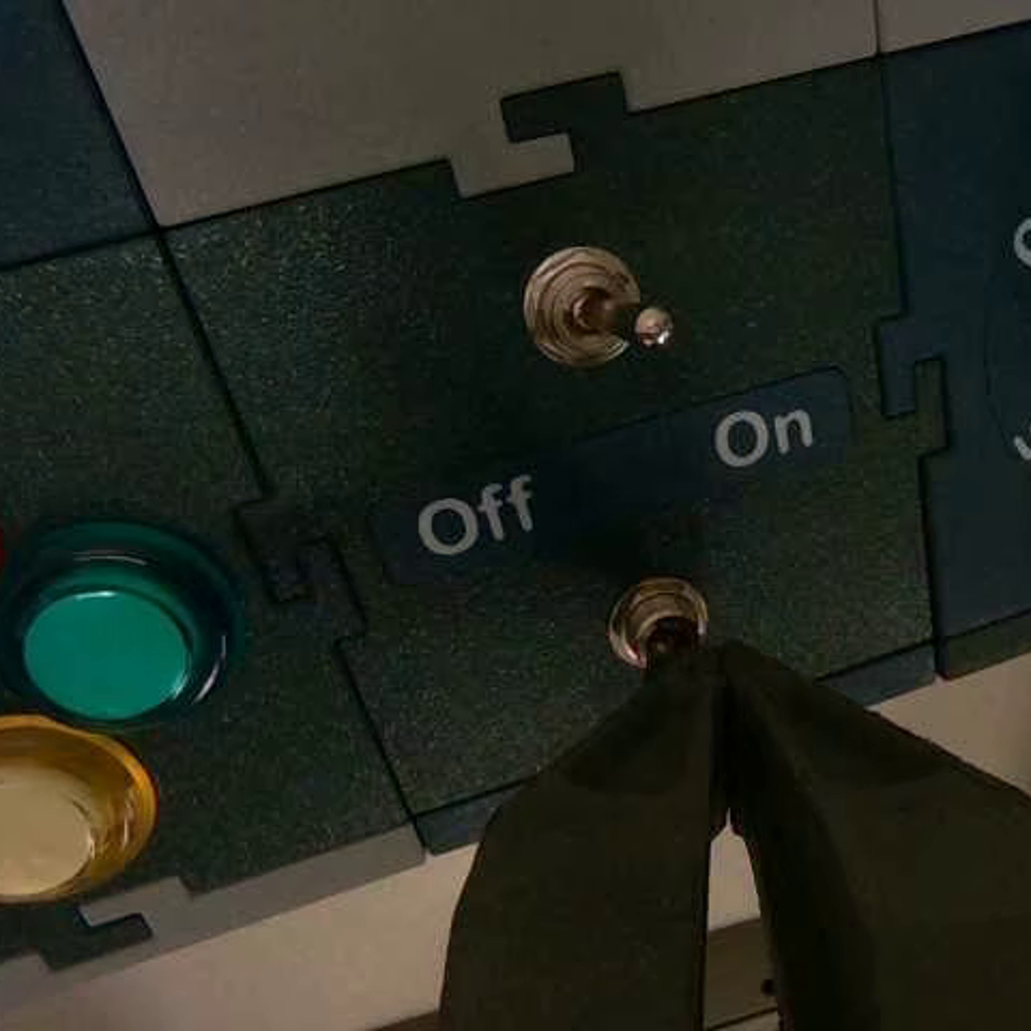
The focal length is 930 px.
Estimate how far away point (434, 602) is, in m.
0.145
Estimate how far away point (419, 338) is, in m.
0.129
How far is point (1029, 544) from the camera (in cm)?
17.0
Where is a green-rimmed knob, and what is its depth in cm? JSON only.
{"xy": [117, 606], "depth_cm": 12.4}
